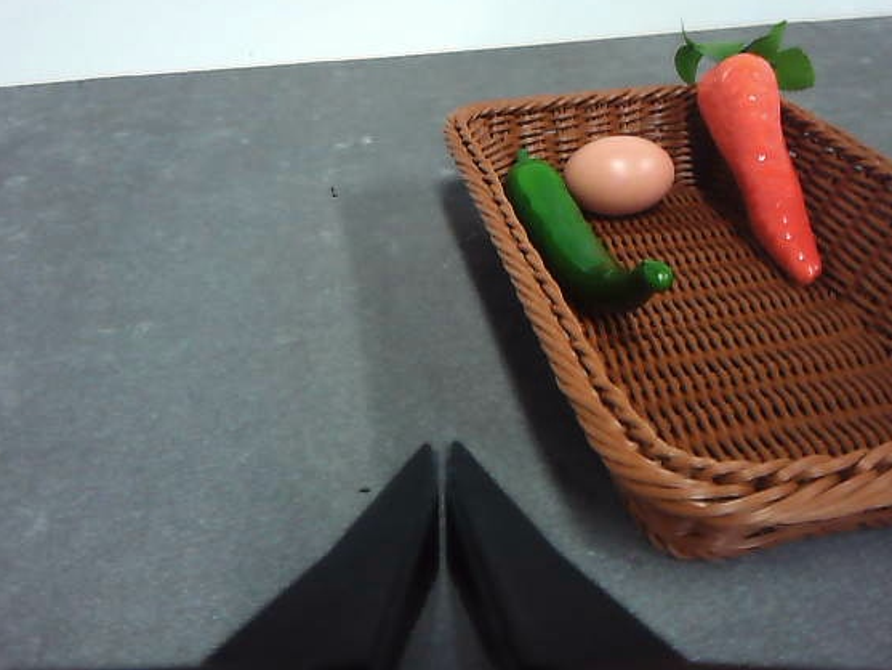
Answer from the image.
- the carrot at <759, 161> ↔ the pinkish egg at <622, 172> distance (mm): 68
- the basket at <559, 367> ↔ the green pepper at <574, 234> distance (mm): 126
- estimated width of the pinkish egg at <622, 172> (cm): 5.9
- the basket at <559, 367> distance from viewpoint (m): 0.228
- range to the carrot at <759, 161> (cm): 37.0
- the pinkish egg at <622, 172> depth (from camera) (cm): 38.5
